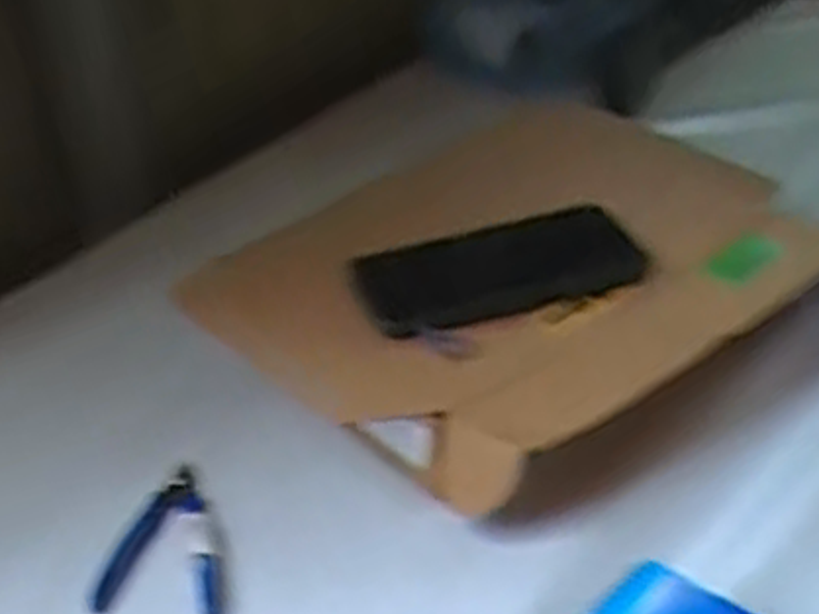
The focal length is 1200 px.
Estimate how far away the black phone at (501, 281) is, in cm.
73.5
